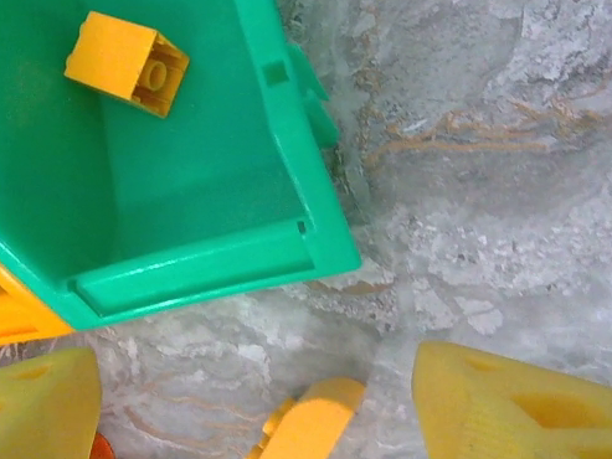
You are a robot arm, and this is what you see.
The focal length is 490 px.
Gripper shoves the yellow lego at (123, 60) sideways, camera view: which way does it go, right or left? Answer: left
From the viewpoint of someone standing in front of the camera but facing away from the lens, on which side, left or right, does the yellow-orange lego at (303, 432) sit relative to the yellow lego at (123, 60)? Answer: right
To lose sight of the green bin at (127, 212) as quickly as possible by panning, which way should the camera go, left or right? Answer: right
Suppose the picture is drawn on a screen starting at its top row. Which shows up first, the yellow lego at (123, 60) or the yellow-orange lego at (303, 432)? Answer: the yellow lego
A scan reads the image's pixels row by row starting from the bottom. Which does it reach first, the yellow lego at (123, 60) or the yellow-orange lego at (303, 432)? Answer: the yellow-orange lego
